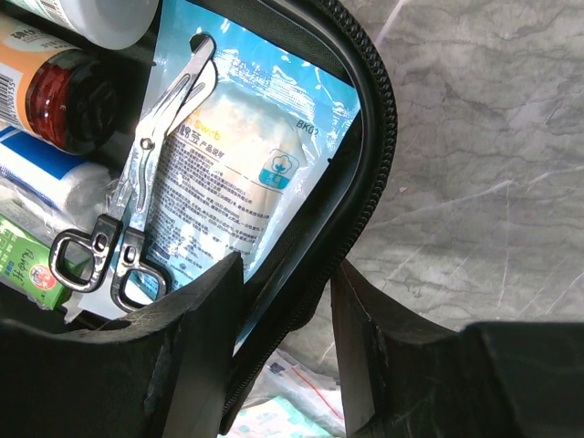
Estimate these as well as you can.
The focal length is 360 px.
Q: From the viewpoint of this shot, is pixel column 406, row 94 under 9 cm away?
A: no
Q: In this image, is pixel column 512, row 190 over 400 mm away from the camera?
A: no
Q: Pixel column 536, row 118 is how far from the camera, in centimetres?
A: 14.8 cm
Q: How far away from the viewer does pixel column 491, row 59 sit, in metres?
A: 0.144 m
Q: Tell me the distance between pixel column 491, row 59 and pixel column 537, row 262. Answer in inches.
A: 3.9 in
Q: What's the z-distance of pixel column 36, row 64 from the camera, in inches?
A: 5.4 in
